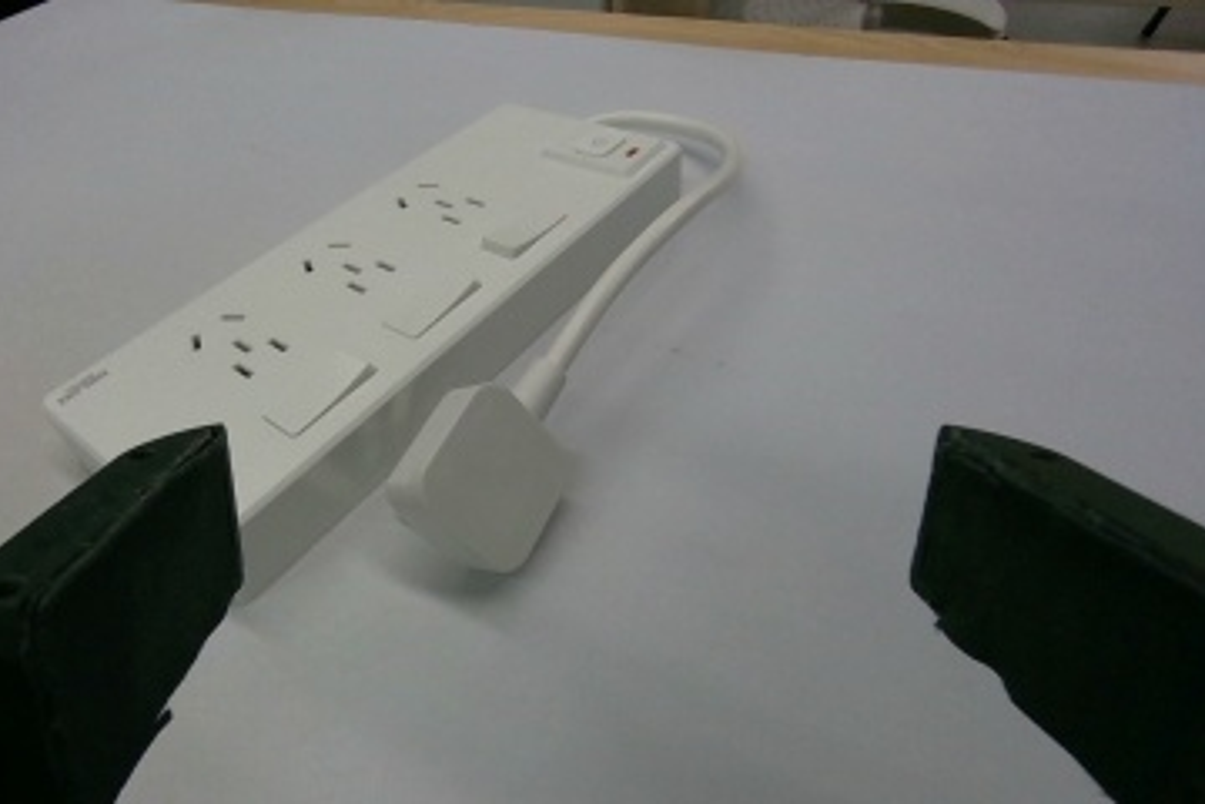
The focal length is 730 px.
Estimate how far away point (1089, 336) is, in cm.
21.1
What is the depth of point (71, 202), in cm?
33.9
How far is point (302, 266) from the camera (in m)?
0.235
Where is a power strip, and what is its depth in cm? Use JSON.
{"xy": [393, 306], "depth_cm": 21.5}
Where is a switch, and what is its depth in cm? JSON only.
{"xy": [520, 232], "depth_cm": 23.2}
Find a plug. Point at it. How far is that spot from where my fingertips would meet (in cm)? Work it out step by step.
Where the fingertips would meet: at (564, 457), depth ≈ 11.2 cm
Plug: at (476, 480), depth ≈ 16.1 cm
Ahead = object depth - fingertip depth = 16.1 - 11.2 = 4.9 cm
Right of the fingertips ≈ -1.5 cm
Down from the fingertips ≈ 0.9 cm
Distance = √(ahead² + right² + down²) = √(4.9² + (-1.5)² + 0.9²) = 5.2 cm
